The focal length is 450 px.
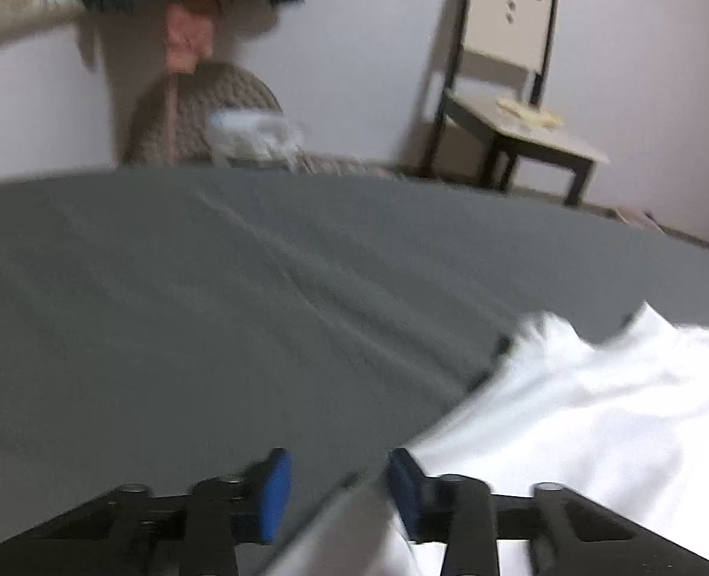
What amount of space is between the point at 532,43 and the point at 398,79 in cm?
45.0

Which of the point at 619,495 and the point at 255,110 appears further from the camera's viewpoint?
the point at 255,110

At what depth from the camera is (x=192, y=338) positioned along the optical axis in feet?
0.744

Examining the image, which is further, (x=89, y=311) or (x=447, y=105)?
(x=447, y=105)

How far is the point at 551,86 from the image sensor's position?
1.363m

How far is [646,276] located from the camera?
42.3 cm

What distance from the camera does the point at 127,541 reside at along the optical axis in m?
0.066

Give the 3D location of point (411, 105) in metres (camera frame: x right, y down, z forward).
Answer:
(0.182, -0.590, 1.367)

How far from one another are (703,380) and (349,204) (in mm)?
341

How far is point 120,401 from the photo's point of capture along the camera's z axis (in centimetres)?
18.6

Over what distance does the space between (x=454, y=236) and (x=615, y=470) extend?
0.752 feet

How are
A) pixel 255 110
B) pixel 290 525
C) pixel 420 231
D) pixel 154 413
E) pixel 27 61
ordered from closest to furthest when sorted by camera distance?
pixel 290 525
pixel 154 413
pixel 420 231
pixel 27 61
pixel 255 110

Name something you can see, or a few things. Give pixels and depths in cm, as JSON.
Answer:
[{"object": "chair", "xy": [508, 22], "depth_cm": 115.7}, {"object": "woven basket", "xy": [208, 111], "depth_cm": 118.0}, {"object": "grey bed sheet", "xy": [161, 308], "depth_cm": 24.0}]

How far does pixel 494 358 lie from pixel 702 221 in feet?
7.938

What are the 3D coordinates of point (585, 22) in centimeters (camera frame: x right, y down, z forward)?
(78.9, -95.4, 122.1)

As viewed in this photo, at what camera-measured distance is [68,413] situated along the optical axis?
6.84 inches

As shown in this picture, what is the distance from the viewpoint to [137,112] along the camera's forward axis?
1.137 meters

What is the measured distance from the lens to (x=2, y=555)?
0.052 metres
